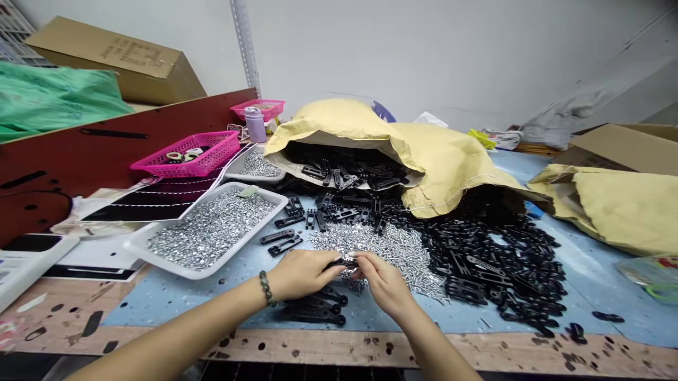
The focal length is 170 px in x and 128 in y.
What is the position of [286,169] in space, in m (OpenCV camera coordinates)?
(-0.122, -0.075, 0.429)

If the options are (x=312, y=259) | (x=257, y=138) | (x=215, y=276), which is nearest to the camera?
(x=312, y=259)

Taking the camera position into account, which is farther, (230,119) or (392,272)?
(230,119)

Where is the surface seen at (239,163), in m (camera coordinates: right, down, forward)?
(-0.323, -0.126, 0.571)

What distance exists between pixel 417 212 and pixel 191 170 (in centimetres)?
60.2

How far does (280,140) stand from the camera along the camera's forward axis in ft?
1.393

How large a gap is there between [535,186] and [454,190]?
0.664 metres

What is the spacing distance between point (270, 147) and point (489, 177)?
50.7cm

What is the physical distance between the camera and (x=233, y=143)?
542 mm

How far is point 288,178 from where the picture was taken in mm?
500

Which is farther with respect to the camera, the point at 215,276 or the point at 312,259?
the point at 215,276

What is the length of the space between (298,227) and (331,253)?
0.172 m

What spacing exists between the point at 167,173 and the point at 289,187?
309 mm

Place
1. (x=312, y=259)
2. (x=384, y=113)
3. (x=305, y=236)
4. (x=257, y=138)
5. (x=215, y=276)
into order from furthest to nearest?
(x=384, y=113), (x=257, y=138), (x=305, y=236), (x=215, y=276), (x=312, y=259)

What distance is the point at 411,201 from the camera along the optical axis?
475mm

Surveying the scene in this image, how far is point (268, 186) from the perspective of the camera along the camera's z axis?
47.5 centimetres

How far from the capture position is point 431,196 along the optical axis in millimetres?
469

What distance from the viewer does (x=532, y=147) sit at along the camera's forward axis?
1552mm

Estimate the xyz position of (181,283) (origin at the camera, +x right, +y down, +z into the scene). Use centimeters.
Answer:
(-26.5, 21.3, 29.0)

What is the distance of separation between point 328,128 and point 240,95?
2.139ft

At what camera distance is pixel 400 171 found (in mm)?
549

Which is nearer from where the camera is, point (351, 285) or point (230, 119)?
point (351, 285)

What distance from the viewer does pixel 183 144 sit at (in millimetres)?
533
